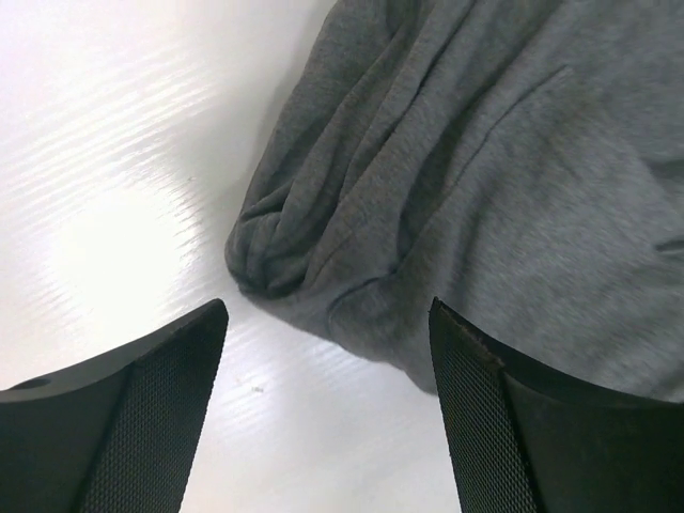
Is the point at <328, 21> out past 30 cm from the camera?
no
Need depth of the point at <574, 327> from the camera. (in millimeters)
191 mm
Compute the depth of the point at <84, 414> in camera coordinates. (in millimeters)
69 mm
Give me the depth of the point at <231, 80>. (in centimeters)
17.0 cm
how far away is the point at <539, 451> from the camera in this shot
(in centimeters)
6.5 cm
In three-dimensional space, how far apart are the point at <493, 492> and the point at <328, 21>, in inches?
6.6 in
